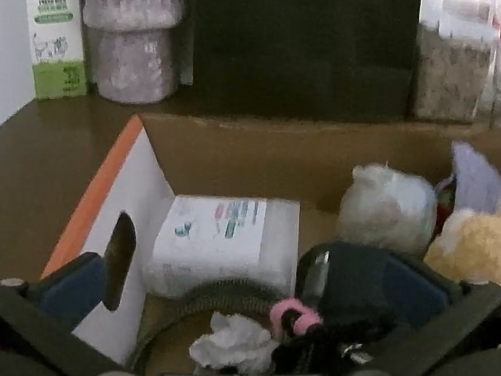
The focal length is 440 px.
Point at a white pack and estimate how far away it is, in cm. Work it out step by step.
Pixel: (227, 245)
Edge pixels: (153, 246), (297, 246)
Apparent size = 297 - 153 = 144 px
True size ~ 7.6 cm
Distance = focal length * true size / apparent size = 440 * 7.6 / 144 = 23.2 cm
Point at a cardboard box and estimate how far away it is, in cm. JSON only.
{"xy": [155, 166], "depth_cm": 30.7}
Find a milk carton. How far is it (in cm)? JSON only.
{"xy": [55, 9], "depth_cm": 49.3}
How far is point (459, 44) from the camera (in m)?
0.467
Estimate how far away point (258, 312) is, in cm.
20.0
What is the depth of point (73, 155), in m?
0.402
